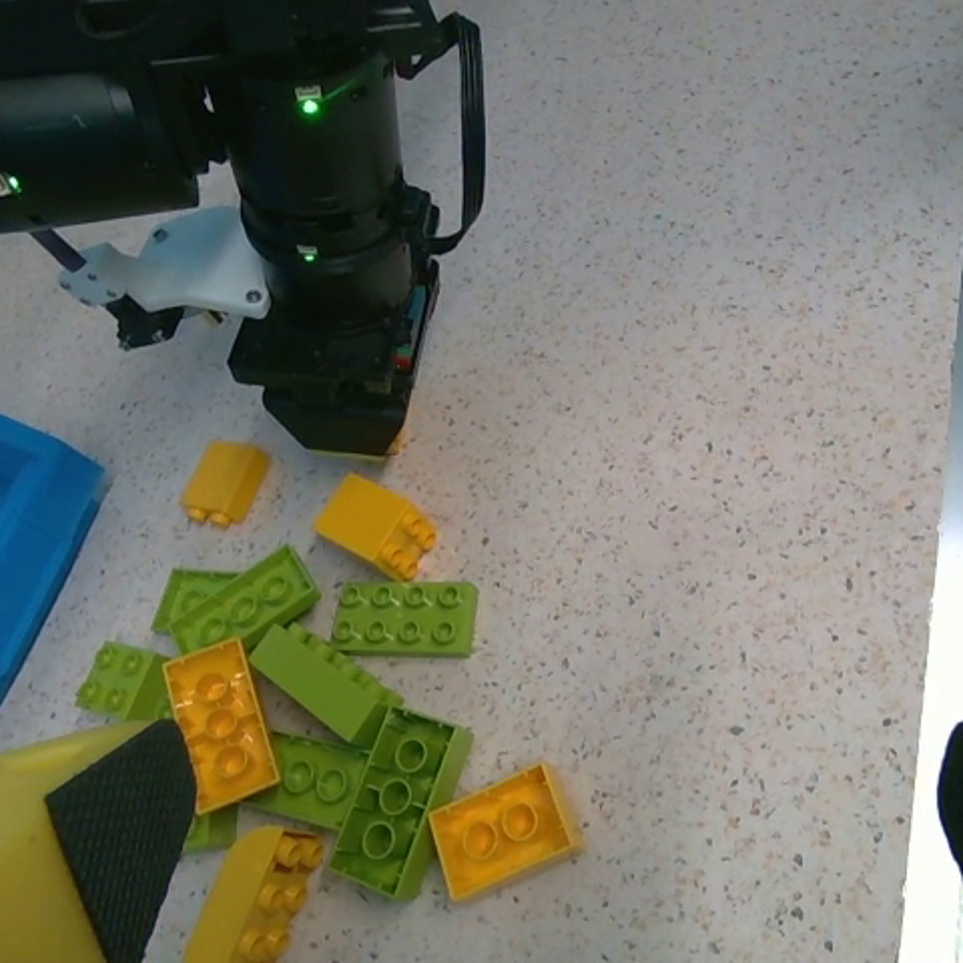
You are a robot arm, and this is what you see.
Is 'go right' good advice for getting the gripper to the lime green brick at <315, 793>, judging by the camera view?
no

Is the gripper's horizontal pixel coordinate larger or smaller than the green lego at <382, 853>'s, when x is measured from the right edge of the camera image?
smaller

Would someone who claims the lime green brick at <315, 793> lies left of the image centre be mistaken?
no

